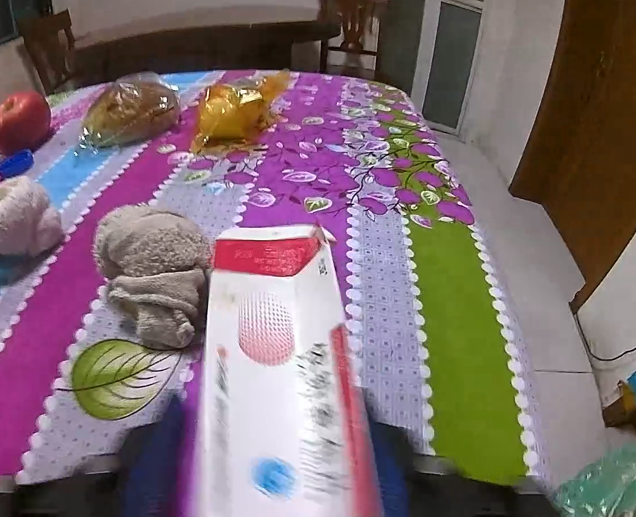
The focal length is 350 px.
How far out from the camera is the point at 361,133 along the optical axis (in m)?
0.305

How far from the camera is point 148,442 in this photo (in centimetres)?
7.5

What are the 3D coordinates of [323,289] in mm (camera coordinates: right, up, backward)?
(2, -12, -134)

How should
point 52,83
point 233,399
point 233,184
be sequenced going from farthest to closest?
point 52,83, point 233,184, point 233,399

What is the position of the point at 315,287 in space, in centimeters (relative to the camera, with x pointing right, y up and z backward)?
(-0.1, -1.1, -13.5)

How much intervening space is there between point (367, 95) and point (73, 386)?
429 millimetres

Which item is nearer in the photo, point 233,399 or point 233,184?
point 233,399

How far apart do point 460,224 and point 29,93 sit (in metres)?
0.432

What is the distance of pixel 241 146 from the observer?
0.868 feet

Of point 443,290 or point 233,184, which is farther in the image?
point 233,184

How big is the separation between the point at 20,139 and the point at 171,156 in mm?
192

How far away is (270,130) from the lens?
0.294m

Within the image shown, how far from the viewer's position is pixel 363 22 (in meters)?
1.704

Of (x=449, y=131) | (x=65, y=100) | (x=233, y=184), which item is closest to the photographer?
(x=233, y=184)

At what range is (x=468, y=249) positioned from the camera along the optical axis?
20.0 centimetres

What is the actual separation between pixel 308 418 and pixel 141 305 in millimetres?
76

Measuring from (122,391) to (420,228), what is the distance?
0.182 metres

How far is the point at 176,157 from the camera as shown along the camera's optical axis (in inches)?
9.84

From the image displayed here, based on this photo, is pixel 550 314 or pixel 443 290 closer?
pixel 443 290

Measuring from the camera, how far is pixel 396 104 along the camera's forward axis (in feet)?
1.292

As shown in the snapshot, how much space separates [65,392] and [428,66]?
96.21 inches

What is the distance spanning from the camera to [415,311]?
0.526 ft

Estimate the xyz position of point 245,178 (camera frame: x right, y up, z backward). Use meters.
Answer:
(-0.047, 0.055, -0.230)
